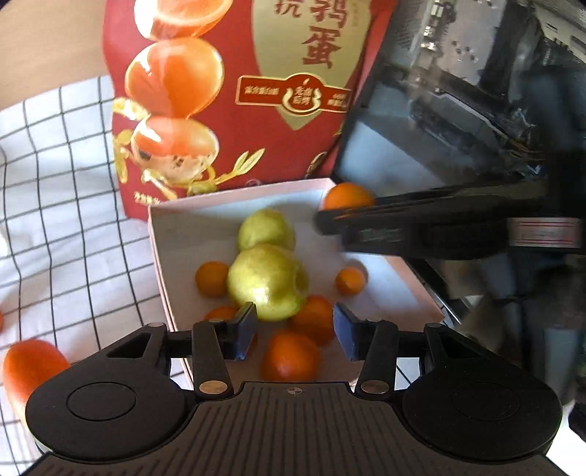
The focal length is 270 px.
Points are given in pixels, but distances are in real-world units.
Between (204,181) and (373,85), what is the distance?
0.26m

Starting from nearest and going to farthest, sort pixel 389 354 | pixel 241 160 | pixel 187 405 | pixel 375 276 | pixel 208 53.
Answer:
1. pixel 187 405
2. pixel 389 354
3. pixel 208 53
4. pixel 241 160
5. pixel 375 276

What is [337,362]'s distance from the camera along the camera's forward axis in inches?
8.41

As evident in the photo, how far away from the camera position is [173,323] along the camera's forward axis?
0.506ft

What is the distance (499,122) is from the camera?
0.669 feet

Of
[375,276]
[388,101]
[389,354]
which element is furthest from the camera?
[388,101]

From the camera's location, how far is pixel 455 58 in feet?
0.61

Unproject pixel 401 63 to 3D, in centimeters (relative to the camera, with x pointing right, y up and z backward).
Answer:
(14.5, 23.8, -28.9)

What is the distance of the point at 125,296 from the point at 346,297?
0.22 metres

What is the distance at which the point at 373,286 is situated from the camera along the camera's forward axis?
27.5 centimetres

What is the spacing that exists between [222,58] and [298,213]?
0.619 ft

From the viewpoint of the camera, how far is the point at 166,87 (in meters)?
0.18

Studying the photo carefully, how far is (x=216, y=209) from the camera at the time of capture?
25.1cm

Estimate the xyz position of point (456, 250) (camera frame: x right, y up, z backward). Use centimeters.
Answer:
(6.2, -0.3, -9.1)

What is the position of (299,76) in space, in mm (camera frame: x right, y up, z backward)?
(5, 144, -208)

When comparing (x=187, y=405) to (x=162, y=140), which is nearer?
(x=187, y=405)

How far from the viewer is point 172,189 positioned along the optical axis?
0.808 feet

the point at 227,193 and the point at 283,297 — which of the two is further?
the point at 227,193

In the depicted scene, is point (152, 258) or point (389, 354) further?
point (152, 258)

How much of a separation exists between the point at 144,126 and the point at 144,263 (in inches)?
5.33

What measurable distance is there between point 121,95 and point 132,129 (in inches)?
1.42

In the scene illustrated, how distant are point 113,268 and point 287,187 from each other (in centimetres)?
20.1

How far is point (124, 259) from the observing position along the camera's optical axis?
0.25 m
